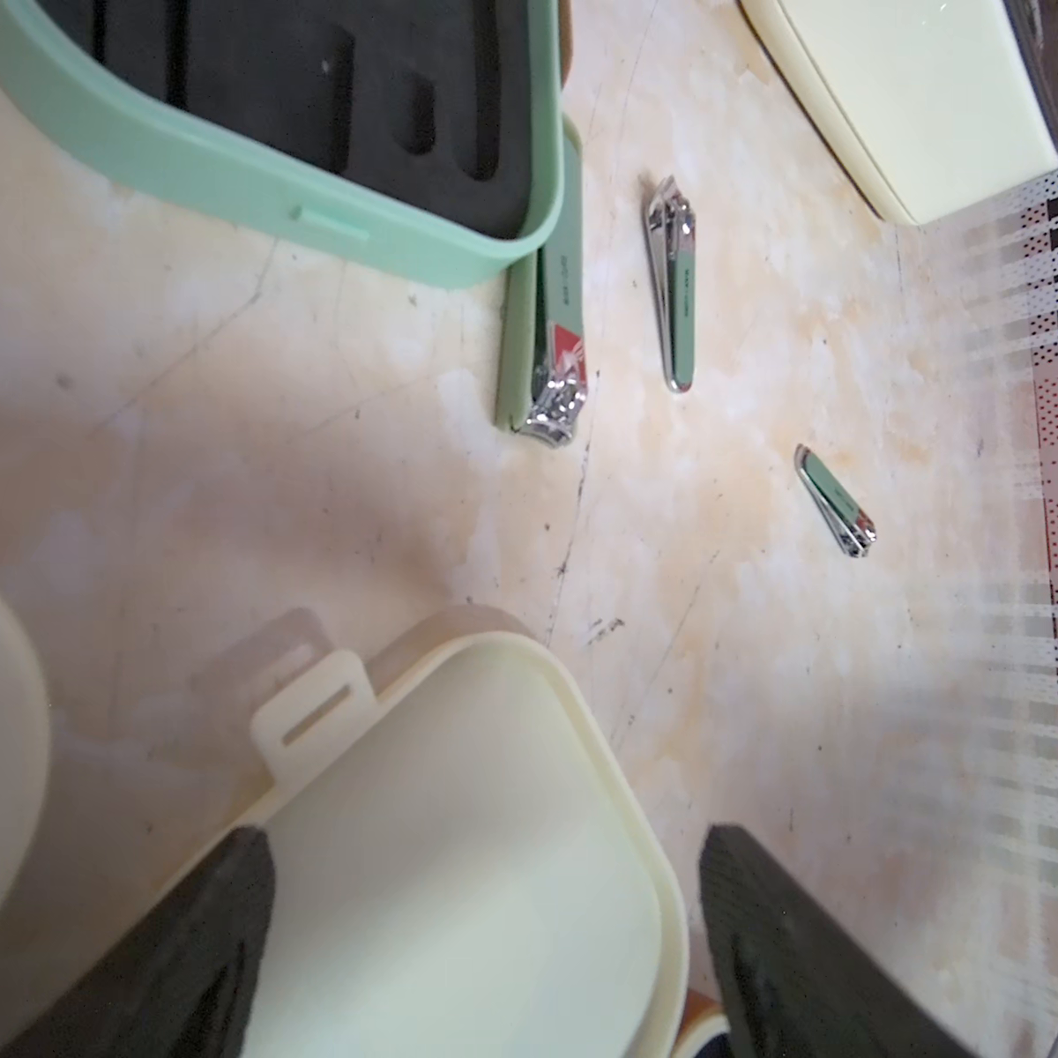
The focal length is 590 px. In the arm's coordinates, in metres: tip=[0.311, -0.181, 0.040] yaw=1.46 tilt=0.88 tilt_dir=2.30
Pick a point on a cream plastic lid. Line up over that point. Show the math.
Cream plastic lid: pixel (452, 724)
Where the gripper would land: (410, 823)
Gap right in the picture ≈ 0.009 m
Gap up in the picture ≈ 0.016 m
Picture right, in the arm's axes = (cos(yaw), sin(yaw)) = (cos(1.46), sin(1.46)) = (0.111, 0.994)
Picture up, in the arm's axes = (-sin(yaw), cos(yaw)) = (-0.994, 0.111)
Move = gap right × picture right + gap up × picture up = 0.009 × (0.111, 0.994) + 0.016 × (-0.994, 0.111) = (-0.015, 0.011) m
Target = tip + move = (0.311, -0.181) + (-0.015, 0.011) = (0.296, -0.170) m
Length of the move = √((-0.015)² + 0.011²) = 0.019 m
Lined up already (within 0.02 m)? 0.019 < 0.02, so yes
